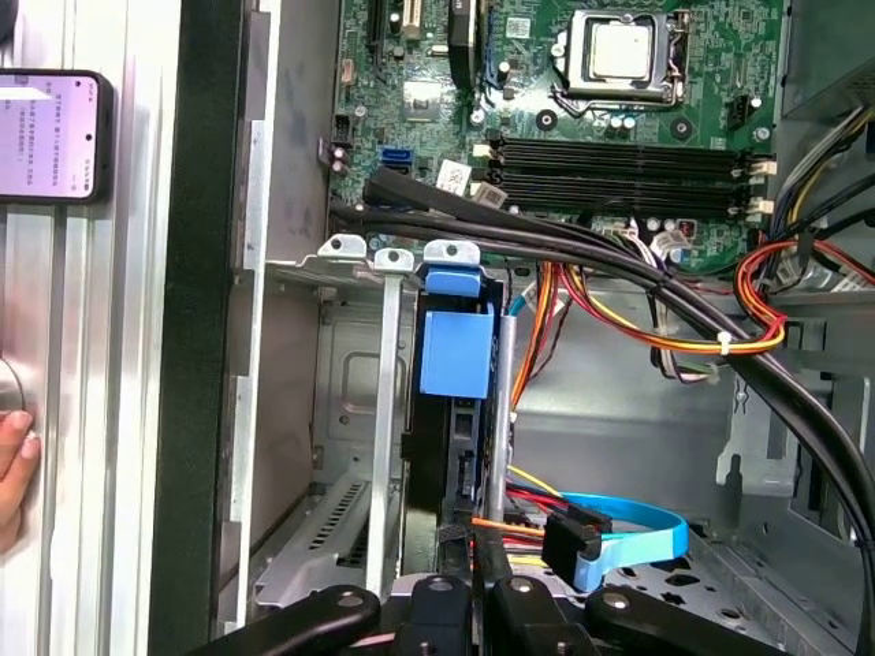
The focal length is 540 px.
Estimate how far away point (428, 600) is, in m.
0.10
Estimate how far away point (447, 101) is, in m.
0.30
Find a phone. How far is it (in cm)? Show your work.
Position in the image: (56, 112)
Endpoints: (56, 70), (56, 202)
Span in the image = 202 - 70 = 132 px
True span ≈ 7.9 cm
Distance from the camera = focal length · true span / span in the image = 540 · 7.9 / 132 = 32.3 cm
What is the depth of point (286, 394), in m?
0.27
